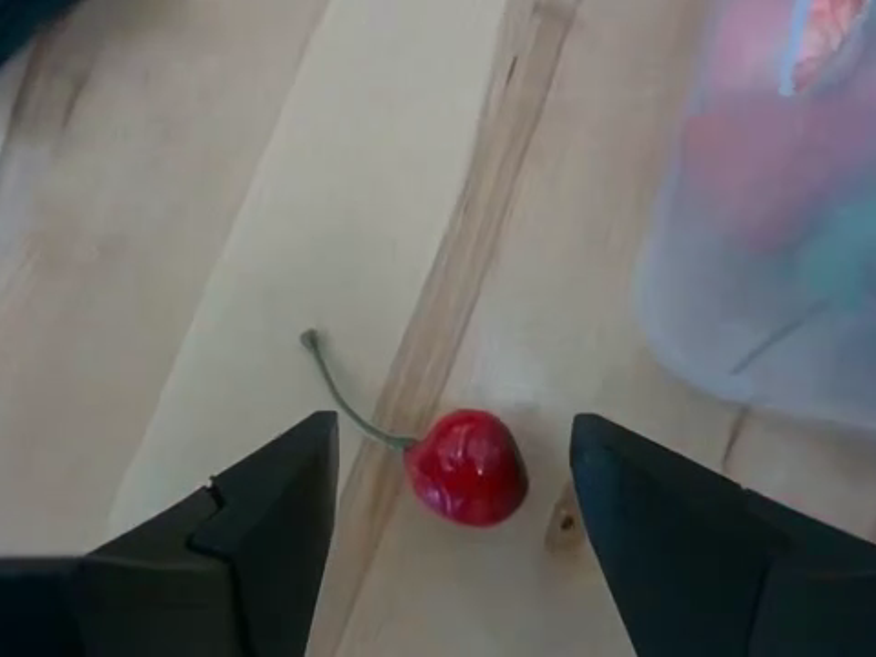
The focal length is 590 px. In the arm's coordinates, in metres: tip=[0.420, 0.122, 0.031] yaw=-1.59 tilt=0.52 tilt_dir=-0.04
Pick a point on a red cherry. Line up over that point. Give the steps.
Red cherry: pixel (469, 468)
Spot straight below the gripper: (452, 438)
Error right in the picture ≈ 0.003 m
Error up in the picture ≈ -0.005 m
Picture right, in the arm's axes = (cos(yaw), sin(yaw)) = (cos(-1.59), sin(-1.59)) = (-0.019, -1.000)
Picture up, in the arm's axes = (-sin(yaw), cos(yaw)) = (1.000, -0.019)
Move = error right × picture right + error up × picture up = 0.003 × (-0.019, -1.000) + (-0.005) × (1.000, -0.019) = (-0.005, -0.003) m
Target = tip + move = (0.420, 0.122) + (-0.005, -0.003) = (0.415, 0.119) m
Length of the move = √((-0.005)² + (-0.003)²) = 0.006 m
Already lined up (within 0.02 m)? 0.006 < 0.02, so yes
